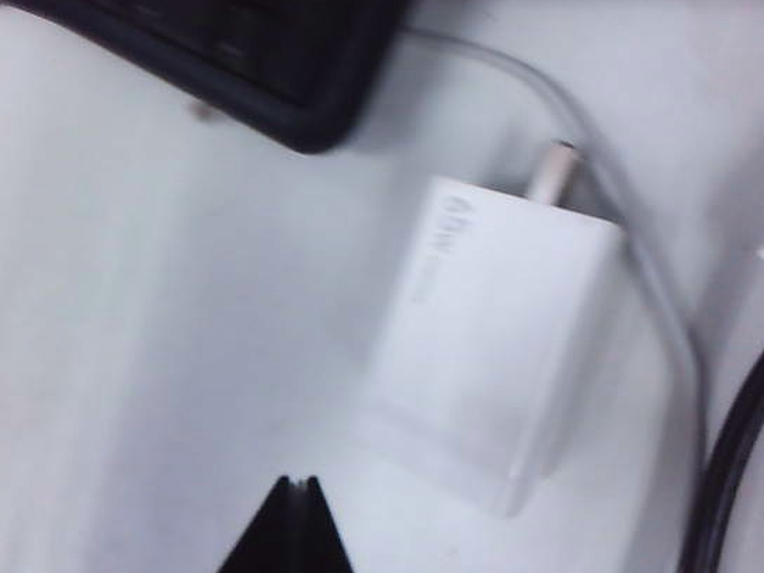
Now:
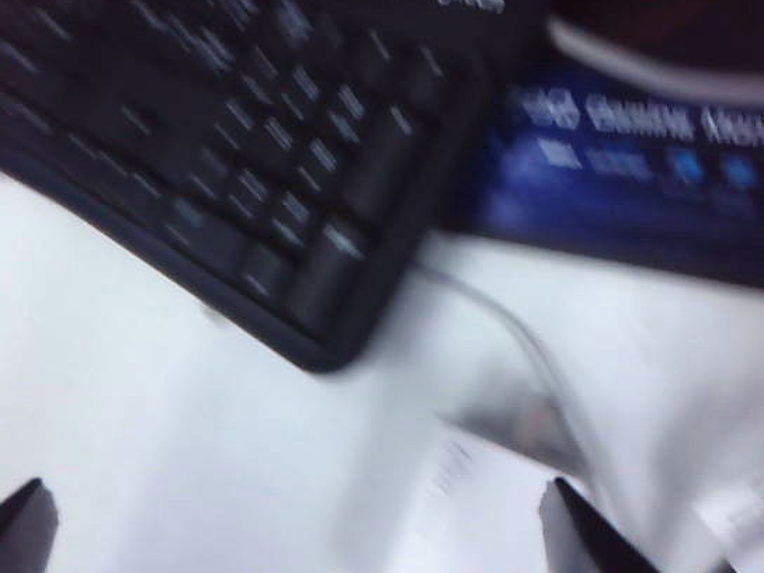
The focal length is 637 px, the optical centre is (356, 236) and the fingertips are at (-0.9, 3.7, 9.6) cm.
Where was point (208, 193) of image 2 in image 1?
out of view
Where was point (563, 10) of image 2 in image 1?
out of view
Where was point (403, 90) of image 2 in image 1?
out of view
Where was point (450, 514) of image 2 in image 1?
[449, 276]
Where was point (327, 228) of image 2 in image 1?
out of view
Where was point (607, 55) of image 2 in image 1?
out of view
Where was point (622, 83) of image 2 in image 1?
out of view
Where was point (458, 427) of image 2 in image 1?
[457, 179]
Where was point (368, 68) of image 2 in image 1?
out of view
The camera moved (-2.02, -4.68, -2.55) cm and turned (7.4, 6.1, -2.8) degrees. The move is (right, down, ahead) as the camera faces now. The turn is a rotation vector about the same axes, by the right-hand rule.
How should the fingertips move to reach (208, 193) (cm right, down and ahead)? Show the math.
Same point in image 1: out of view, so can't triangulate
Depth by eye ≈ 22.3 cm
Right of the camera = (x - centre x) × depth / focal length = (208 - 356) × 22.3 / 637 = -5.2 cm
Down from the camera = (y - centre y) × depth / focal length = (193 - 236) × 22.3 / 637 = -1.5 cm
Offset = (right, down, depth) - fingertips = (-5.2, -1.5, 22.3) - (-0.9, 3.7, 9.6) = (-4.3, -5.2, 12.7) cm
Would closing now pinch that exact spot? no
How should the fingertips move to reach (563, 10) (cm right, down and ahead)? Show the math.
Same point in image 1: out of view, so can't triangulate
Depth by eye ≈ 21.0 cm
Right of the camera = (x - centre x) × depth / focal length = (563 - 356) × 21.0 / 637 = 6.8 cm
Down from the camera = (y - centre y) × depth / focal length = (10 - 236) × 21.0 / 637 = -7.5 cm
Offset = (right, down, depth) - fingertips = (6.8, -7.5, 21.0) - (-0.9, 3.7, 9.6) = (7.7, -11.2, 11.4) cm
Would closing now pinch that exact spot? no
